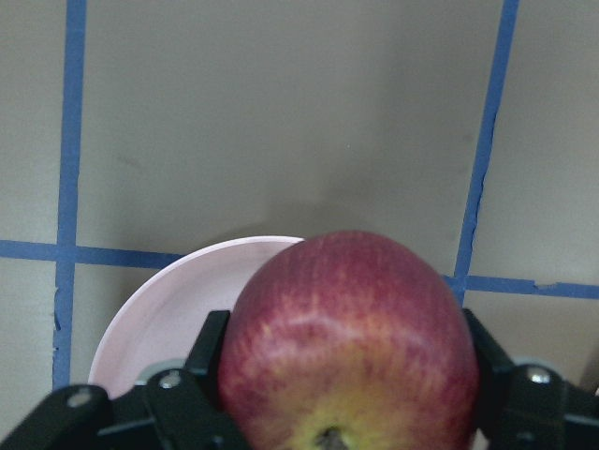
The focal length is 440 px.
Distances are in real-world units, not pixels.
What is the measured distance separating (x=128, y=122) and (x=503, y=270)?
0.248 m

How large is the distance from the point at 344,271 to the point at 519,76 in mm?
221

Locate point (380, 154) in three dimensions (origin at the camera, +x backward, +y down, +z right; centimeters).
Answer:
(-26.4, -4.2, 4.4)

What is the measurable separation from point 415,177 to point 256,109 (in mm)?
104

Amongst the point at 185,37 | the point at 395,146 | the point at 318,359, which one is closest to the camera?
the point at 318,359

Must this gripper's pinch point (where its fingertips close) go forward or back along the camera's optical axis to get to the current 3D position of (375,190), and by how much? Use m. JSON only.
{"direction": "forward", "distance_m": 0.108}

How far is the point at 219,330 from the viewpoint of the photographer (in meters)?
0.135

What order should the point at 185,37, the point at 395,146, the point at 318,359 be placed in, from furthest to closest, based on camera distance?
the point at 395,146
the point at 185,37
the point at 318,359

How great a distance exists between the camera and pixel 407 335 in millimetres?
104

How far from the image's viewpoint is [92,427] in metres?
0.096

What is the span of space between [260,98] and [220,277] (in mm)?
105

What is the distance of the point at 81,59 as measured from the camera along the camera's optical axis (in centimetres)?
23.3

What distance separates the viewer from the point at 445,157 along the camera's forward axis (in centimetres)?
27.0

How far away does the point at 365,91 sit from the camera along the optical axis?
25.7cm

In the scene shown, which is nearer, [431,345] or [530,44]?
[431,345]

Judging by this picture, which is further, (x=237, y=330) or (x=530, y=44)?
(x=530, y=44)

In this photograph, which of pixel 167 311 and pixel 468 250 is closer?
pixel 167 311

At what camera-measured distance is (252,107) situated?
250 millimetres

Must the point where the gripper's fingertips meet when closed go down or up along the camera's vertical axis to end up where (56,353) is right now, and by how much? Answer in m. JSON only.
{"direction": "down", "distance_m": 0.038}

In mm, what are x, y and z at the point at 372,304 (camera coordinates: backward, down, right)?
(-106, 20, 16)

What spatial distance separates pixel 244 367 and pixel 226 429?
1.02 inches

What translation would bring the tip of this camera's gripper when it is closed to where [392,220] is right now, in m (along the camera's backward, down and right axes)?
(-0.113, -0.040, 0.042)

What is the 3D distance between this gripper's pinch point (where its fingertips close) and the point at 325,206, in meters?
0.116

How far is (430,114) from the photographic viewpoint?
0.867 feet

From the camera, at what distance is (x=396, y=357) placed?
0.335ft

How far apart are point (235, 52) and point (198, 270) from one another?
12.2 cm

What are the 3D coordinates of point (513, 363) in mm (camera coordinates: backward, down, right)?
(-114, 37, 54)
